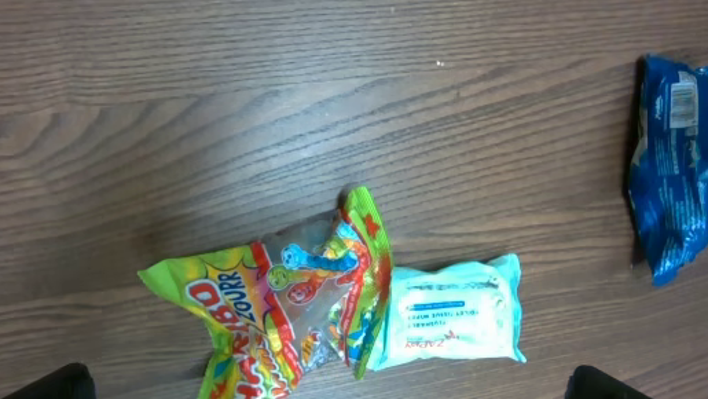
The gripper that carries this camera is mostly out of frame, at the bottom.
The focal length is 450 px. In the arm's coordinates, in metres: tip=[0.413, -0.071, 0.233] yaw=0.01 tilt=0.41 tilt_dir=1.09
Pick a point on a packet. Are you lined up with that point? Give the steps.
Packet: pixel (454, 307)
Spot straight below the gripper: (260, 252)
Error right in the picture ~ 0.144 m
Error up in the picture ~ -0.044 m
Picture right, in the arm's axes = (cos(yaw), sin(yaw)) = (cos(0.01), sin(0.01)) = (1.000, 0.010)
Picture up, in the arm's axes = (-sin(yaw), cos(yaw)) = (-0.010, 1.000)
Move = error right * picture right + error up * picture up = 0.144 * (1.000, 0.010) + (-0.044) * (-0.010, 1.000) = (0.144, -0.043) m
Target = tip + move = (0.413, -0.071) + (0.144, -0.043) = (0.557, -0.114) m
Distance to move = sqrt(0.144**2 + (-0.043)**2) = 0.150 m
Lined up (within 0.02 m)? 0.150 >= 0.02, so no
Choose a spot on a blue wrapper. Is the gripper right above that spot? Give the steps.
Blue wrapper: pixel (674, 167)
Spot straight below the gripper: (260, 252)
Error right in the picture ~ 0.333 m
Error up in the picture ~ 0.064 m
Picture right, in the arm's axes = (cos(yaw), sin(yaw)) = (cos(0.01), sin(0.01)) = (1.000, 0.010)
Picture up, in the arm's axes = (-sin(yaw), cos(yaw)) = (-0.010, 1.000)
Move = error right * picture right + error up * picture up = 0.333 * (1.000, 0.010) + 0.064 * (-0.010, 1.000) = (0.332, 0.067) m
Target = tip + move = (0.413, -0.071) + (0.332, 0.067) = (0.745, -0.004) m
Distance to move = sqrt(0.332**2 + 0.067**2) = 0.339 m
Lined up (within 0.02 m)? 0.339 >= 0.02, so no
